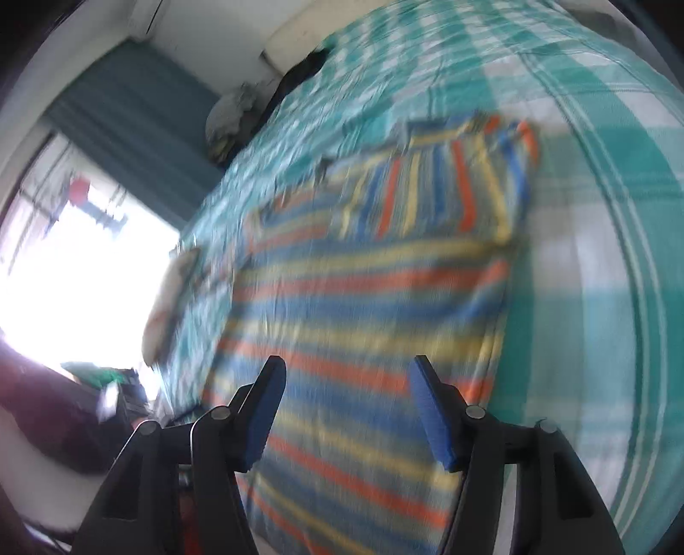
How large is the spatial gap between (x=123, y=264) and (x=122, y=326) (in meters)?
0.885

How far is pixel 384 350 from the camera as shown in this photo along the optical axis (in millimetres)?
184

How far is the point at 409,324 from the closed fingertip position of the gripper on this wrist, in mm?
69

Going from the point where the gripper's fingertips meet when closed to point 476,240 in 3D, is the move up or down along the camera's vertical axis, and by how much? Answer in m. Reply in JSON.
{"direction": "up", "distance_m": 0.074}

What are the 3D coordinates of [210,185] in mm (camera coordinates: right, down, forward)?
(-1064, -851, 1760)

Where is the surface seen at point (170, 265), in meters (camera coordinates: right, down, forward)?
(-0.522, -0.082, 0.658)

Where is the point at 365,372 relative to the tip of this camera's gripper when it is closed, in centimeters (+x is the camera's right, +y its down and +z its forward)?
(1.4, 2.2, 5.6)

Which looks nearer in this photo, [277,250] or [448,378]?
[448,378]

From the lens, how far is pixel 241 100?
5.240 feet

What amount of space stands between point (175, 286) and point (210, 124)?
1922 mm

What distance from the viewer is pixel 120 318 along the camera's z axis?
7.345ft

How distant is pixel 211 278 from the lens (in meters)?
0.506

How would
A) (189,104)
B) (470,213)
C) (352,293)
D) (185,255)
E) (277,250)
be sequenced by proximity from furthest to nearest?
(189,104) → (185,255) → (277,250) → (352,293) → (470,213)

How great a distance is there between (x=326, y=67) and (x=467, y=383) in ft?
4.993

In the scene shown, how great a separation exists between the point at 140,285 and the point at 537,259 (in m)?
3.165

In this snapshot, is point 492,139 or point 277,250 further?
point 277,250

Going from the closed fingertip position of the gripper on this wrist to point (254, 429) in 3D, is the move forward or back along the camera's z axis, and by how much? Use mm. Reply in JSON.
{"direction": "back", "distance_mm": 56}

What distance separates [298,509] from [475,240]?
0.834 ft

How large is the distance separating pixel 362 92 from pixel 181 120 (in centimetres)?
199.4

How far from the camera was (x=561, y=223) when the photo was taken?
0.138m

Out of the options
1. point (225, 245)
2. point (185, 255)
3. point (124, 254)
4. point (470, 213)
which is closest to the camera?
point (470, 213)

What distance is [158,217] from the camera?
1690mm

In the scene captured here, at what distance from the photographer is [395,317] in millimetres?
191

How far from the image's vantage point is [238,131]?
1.799 meters

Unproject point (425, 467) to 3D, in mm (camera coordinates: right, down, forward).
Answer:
(48, 106, 127)

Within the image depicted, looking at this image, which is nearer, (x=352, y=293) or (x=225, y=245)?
(x=352, y=293)

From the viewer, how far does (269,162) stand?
0.688 metres
